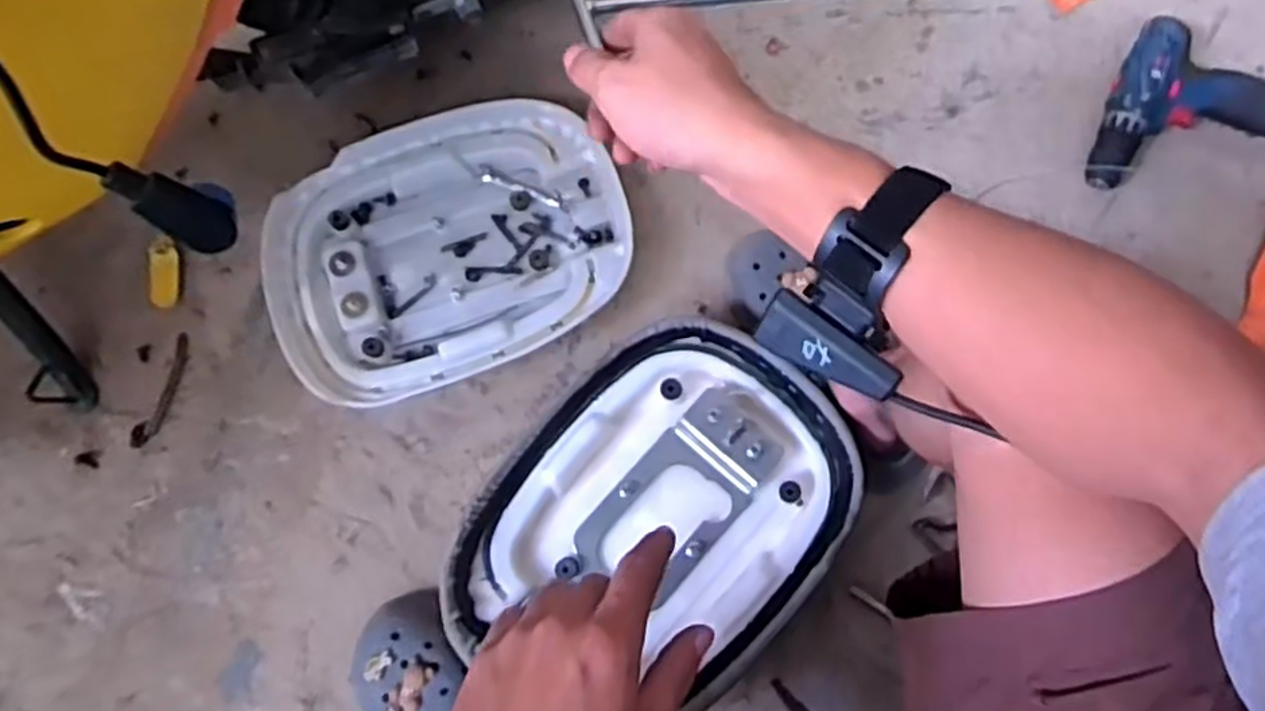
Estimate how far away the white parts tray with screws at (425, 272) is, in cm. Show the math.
Opposite edges: (267, 312), (620, 183)
Physical span ≈ 38.1 cm
Span in the image = √((620 − 267)² + (312 − 183)²) = 376 px
Focal length ≈ 860 px
Distance = focal length × physical span ÷ span in the image = 860 × 38.1 ÷ 376 = 87.1 cm
